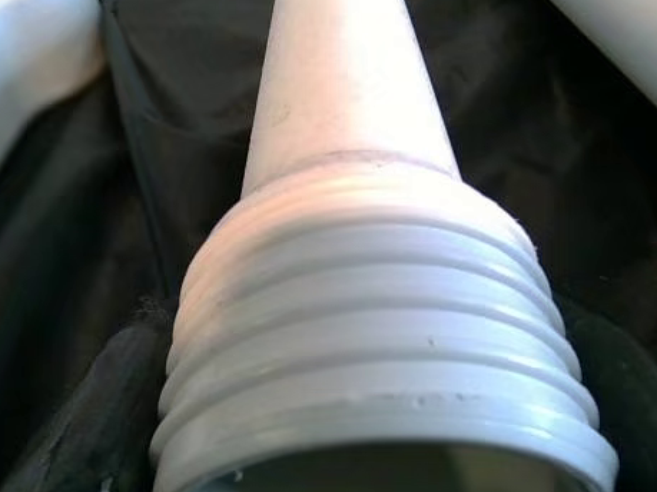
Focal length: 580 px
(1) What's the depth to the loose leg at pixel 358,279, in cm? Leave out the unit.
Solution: 5.8
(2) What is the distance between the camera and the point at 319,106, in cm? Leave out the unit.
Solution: 9.0
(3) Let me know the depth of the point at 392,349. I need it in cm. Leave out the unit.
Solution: 5.4
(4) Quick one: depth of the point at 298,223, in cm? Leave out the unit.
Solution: 6.3
